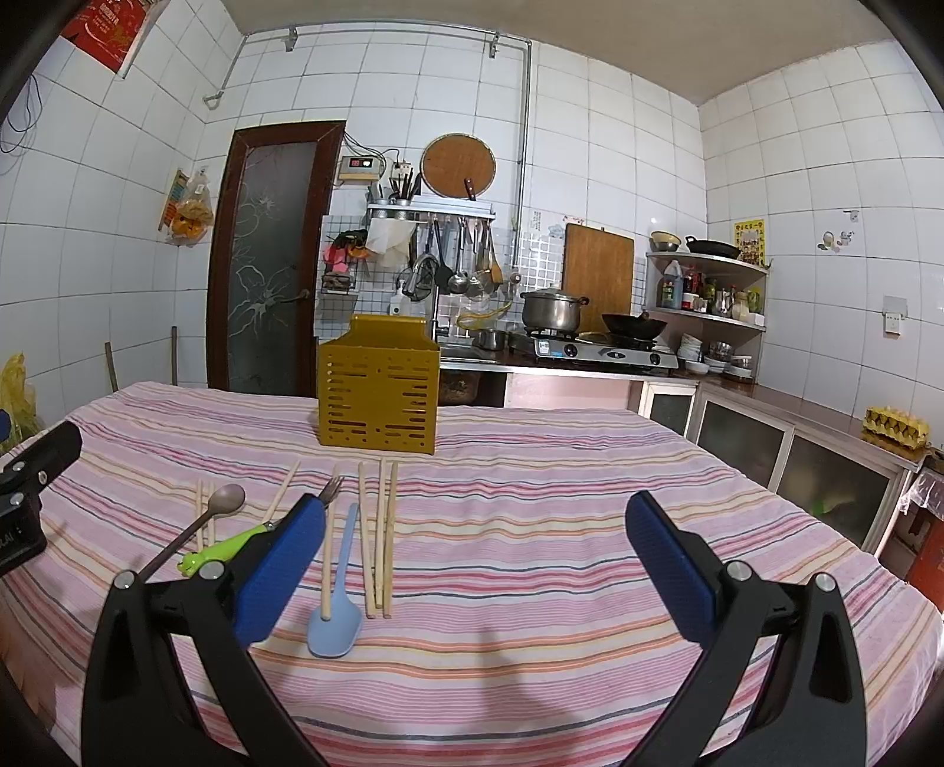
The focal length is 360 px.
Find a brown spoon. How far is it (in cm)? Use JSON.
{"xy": [201, 523], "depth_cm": 22.4}
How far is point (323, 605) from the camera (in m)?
0.184
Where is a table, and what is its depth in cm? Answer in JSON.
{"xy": [561, 490], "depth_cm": 37.0}
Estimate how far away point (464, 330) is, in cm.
170.2
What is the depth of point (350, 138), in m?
1.438
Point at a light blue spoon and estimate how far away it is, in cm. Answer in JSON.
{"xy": [340, 596], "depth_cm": 19.5}
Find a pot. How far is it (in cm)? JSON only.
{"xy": [552, 310], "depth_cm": 139.6}
